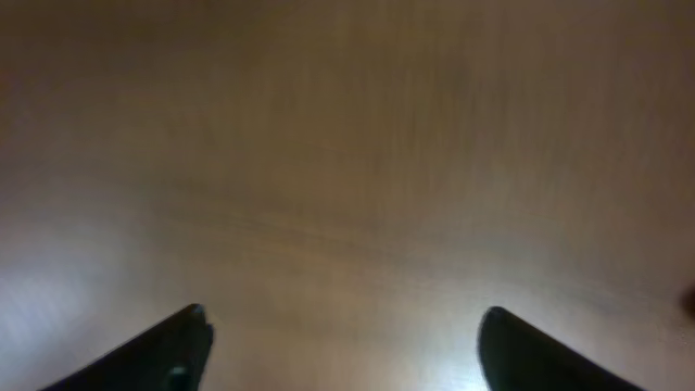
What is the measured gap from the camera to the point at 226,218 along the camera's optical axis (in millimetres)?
274

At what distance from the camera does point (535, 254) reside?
259 mm

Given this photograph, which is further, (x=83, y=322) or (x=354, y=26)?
(x=83, y=322)

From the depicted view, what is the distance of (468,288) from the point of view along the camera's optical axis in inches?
10.42

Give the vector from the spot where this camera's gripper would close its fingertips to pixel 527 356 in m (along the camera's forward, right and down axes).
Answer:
(-0.023, 0.038, -0.002)

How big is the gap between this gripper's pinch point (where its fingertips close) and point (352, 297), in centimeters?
18.3

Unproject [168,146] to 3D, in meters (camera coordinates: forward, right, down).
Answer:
(0.273, -0.136, -0.038)

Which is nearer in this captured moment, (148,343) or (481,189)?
(148,343)

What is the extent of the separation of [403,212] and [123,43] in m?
0.25

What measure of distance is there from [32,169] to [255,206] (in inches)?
7.41

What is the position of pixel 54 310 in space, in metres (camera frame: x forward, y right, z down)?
(0.292, -0.243, 0.097)

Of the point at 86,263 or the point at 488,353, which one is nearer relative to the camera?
the point at 488,353

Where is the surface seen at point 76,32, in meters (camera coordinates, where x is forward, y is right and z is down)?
(0.270, -0.208, -0.126)

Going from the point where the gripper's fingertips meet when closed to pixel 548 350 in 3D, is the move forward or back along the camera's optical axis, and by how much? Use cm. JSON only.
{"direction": "back", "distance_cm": 2.7}

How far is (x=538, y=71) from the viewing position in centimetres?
24.7

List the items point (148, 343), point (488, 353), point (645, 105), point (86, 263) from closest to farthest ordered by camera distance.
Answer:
point (148, 343) → point (488, 353) → point (645, 105) → point (86, 263)

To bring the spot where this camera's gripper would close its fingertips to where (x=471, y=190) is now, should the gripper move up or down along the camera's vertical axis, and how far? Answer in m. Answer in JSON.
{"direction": "up", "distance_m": 0.038}

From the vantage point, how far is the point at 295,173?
0.27 metres

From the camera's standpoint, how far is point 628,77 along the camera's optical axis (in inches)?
9.58

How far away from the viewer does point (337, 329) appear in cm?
27.5

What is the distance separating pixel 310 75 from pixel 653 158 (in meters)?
0.25

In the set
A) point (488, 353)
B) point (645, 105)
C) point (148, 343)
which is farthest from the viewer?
point (645, 105)

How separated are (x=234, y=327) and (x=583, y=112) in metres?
0.31

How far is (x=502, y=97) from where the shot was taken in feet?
0.82

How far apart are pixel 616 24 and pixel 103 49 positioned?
375 mm

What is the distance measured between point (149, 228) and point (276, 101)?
0.14m

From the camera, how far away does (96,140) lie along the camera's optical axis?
10.90 inches
